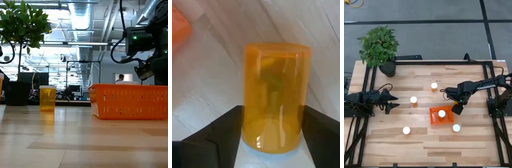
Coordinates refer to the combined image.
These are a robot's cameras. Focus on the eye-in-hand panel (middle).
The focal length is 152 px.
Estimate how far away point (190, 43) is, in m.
0.113
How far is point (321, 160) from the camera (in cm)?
7.7
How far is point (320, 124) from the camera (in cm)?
7.7
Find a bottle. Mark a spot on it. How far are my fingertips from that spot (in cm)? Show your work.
Where the fingertips would meet: at (271, 110), depth ≈ 10.9 cm
Bottle: at (276, 95), depth ≈ 8.8 cm
Forward = object depth - fingertip depth = 8.8 - 10.9 = -2.1 cm
Right of the fingertips ≈ 0.1 cm
Down from the fingertips ≈ -1.2 cm
Total distance = sqrt(forward^2 + right^2 + down^2) = sqrt((-2.1)^2 + 0.1^2 + (-1.2)^2) = 2.4 cm
